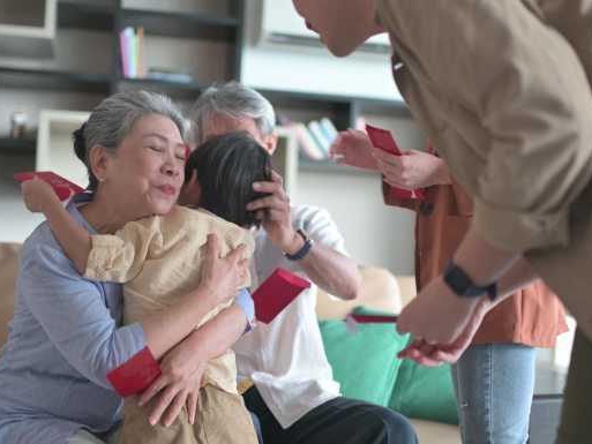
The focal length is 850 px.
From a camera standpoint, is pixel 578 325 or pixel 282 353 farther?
pixel 282 353

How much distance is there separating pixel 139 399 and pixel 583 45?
97 cm

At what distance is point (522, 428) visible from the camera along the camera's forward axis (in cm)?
165

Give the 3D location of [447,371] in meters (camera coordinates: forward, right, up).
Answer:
(2.73, 0.48, -0.48)

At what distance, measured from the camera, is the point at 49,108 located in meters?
4.19

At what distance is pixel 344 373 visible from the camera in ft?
8.52

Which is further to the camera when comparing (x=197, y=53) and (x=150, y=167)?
(x=197, y=53)

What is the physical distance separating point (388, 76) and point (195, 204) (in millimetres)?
2992

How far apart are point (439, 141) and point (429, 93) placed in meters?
0.06

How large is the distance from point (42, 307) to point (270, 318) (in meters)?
0.47

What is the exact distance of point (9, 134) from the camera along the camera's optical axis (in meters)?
4.12

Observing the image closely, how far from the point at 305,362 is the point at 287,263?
0.80 feet

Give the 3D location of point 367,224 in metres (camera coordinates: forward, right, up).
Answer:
(4.69, 0.39, -0.01)

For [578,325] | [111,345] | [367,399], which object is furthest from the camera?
[367,399]

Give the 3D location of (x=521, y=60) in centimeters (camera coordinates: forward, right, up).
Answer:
(82, 21, 15)

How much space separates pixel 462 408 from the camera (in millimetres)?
1676

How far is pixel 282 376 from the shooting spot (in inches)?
77.3

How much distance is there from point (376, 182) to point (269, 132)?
8.20ft

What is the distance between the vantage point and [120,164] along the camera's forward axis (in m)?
1.68

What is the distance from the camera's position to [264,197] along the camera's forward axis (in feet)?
5.94

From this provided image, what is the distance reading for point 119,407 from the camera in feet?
5.41

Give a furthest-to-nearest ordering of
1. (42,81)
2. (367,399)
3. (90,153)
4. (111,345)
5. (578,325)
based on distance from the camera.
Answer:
(42,81), (367,399), (90,153), (111,345), (578,325)

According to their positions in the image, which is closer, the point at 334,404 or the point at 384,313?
the point at 334,404
